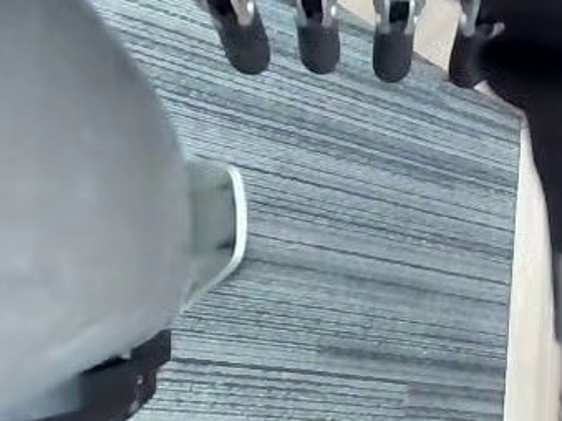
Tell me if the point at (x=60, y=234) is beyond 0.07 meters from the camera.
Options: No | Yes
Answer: Yes
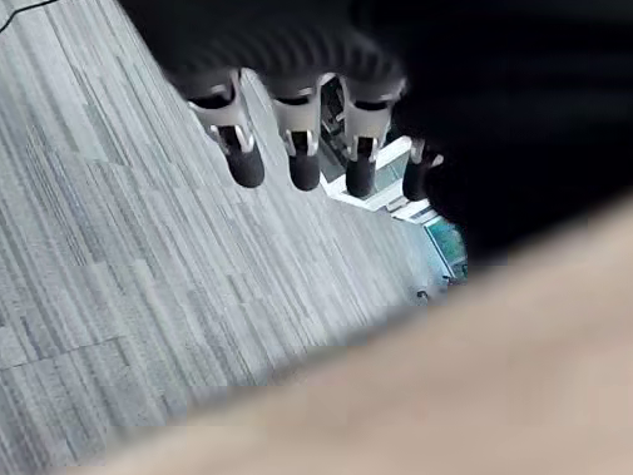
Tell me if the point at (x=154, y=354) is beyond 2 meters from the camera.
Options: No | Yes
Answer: No
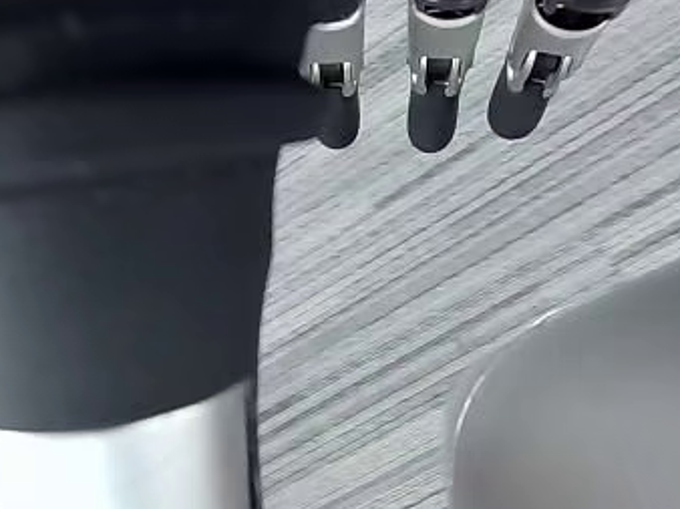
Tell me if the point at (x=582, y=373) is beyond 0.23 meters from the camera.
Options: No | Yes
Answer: No
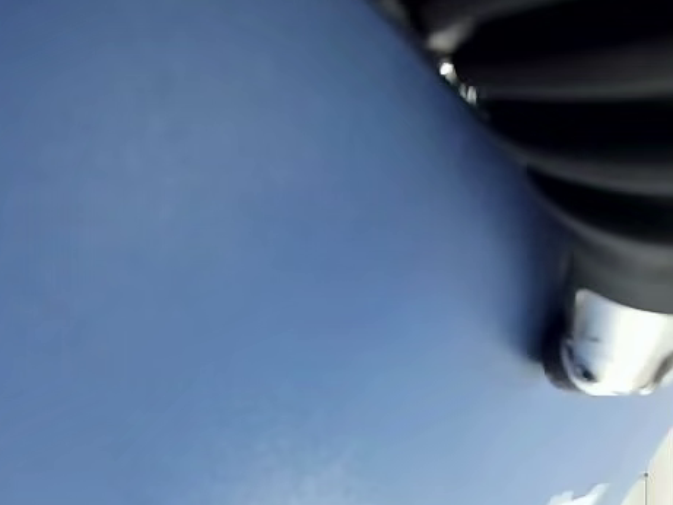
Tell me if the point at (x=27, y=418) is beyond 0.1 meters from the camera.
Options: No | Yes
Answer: No
